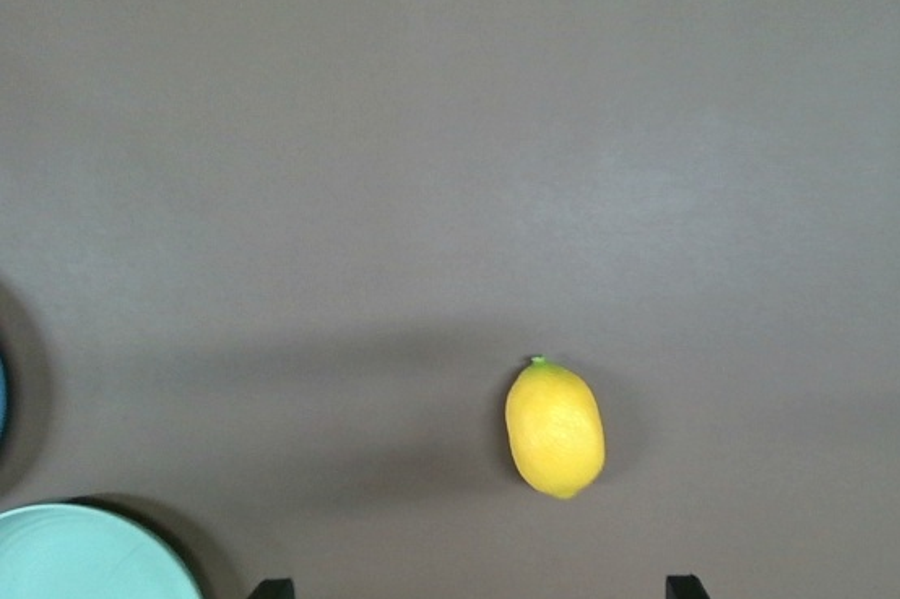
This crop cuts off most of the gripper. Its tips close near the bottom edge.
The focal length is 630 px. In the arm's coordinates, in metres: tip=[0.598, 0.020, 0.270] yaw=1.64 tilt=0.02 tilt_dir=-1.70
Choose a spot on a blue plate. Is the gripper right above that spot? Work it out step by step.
Blue plate: pixel (99, 598)
Spot straight below the gripper: (509, 415)
Offset right in the picture ~ -0.296 m
Offset up in the picture ~ -0.139 m
Picture right, in the arm's axes = (cos(yaw), sin(yaw)) = (cos(1.64), sin(1.64)) = (-0.069, 0.998)
Picture up, in the arm's axes = (-sin(yaw), cos(yaw)) = (-0.998, -0.069)
Move = offset right * picture right + offset up * picture up = -0.296 * (-0.069, 0.998) + (-0.139) * (-0.998, -0.069) = (0.159, -0.286) m
New position = tip + move = (0.598, 0.020) + (0.159, -0.286) = (0.757, -0.266) m
Distance to move = sqrt(0.159**2 + (-0.286)**2) = 0.327 m
Lined up (within 0.02 m)? 0.327 >= 0.02, so no
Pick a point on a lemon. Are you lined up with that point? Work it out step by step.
Lemon: pixel (554, 422)
Spot straight below the gripper: (509, 415)
Offset right in the picture ~ 0.027 m
Offset up in the picture ~ -0.002 m
Picture right, in the arm's axes = (cos(yaw), sin(yaw)) = (cos(1.64), sin(1.64)) = (-0.069, 0.998)
Picture up, in the arm's axes = (-sin(yaw), cos(yaw)) = (-0.998, -0.069)
Move = offset right * picture right + offset up * picture up = 0.027 * (-0.069, 0.998) + (-0.002) * (-0.998, -0.069) = (0.000, 0.027) m
New position = tip + move = (0.598, 0.020) + (0.000, 0.027) = (0.598, 0.047) m
Distance to move = sqrt(0.000**2 + 0.027**2) = 0.027 m
Lined up (within 0.02 m)? 0.027 >= 0.02, so no
